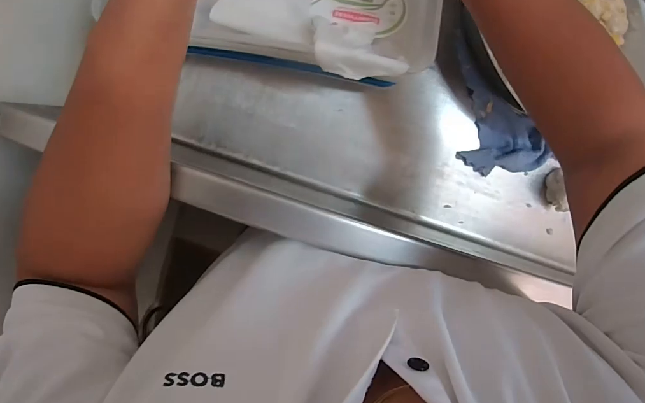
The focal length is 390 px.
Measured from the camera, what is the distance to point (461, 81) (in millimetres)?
440

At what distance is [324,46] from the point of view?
11.22 inches

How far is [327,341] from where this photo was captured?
198mm

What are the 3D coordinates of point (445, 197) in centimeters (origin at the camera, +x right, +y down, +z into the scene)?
(15.3, -0.4, 47.0)

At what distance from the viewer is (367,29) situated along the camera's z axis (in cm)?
32.2

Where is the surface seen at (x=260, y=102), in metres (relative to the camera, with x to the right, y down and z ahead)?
(-0.067, -0.108, 0.415)

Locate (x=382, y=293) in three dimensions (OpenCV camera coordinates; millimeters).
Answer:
(38, 58, 242)

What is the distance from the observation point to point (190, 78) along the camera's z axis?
39.7cm

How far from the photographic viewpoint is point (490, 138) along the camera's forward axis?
0.453m

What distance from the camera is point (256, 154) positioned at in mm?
429

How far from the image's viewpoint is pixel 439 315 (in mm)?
216

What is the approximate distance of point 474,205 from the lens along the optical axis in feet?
1.554
